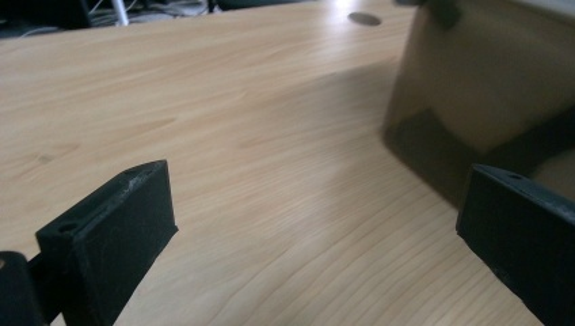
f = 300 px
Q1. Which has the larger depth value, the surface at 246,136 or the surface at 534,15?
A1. the surface at 246,136

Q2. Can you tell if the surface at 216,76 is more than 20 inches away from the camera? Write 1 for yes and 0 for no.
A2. 0

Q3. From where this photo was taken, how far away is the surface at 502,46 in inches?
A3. roughly 6.6 inches

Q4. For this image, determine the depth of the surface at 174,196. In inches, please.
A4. roughly 7.8 inches

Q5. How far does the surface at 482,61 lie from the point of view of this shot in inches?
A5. roughly 7.1 inches

